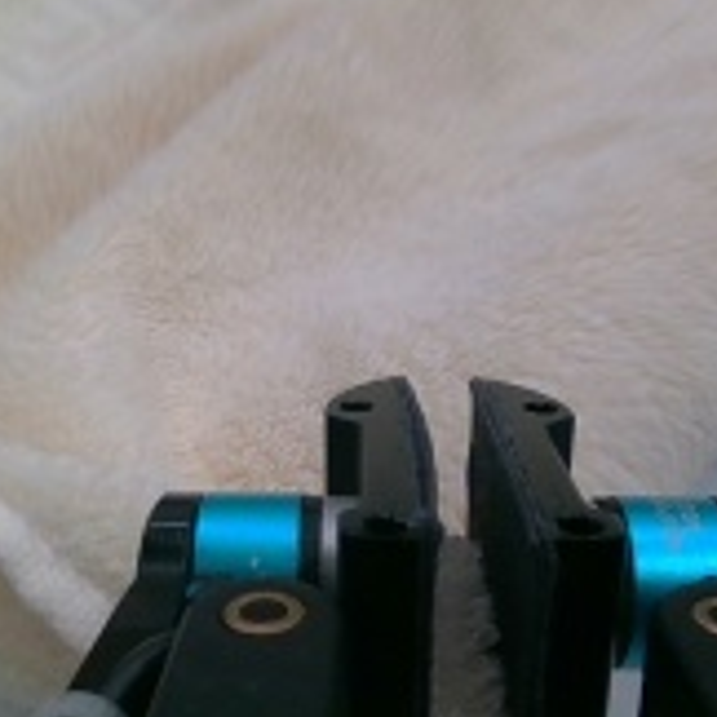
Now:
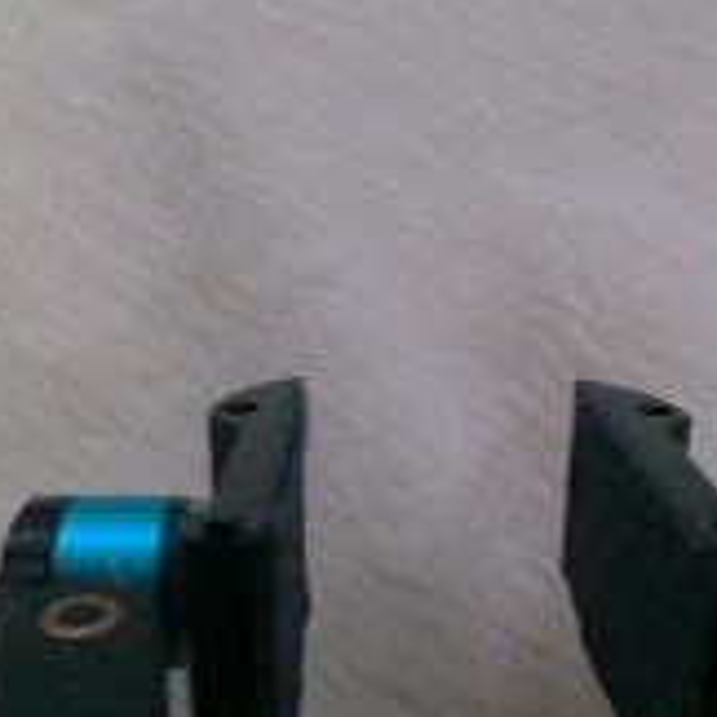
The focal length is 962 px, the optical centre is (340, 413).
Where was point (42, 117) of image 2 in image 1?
hidden
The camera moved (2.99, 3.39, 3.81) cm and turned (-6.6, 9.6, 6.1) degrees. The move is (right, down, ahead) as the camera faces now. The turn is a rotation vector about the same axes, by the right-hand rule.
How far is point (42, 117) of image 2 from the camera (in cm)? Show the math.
Match in image 1: hidden, so can't triangulate
Estimated depth ≈ 16.0 cm
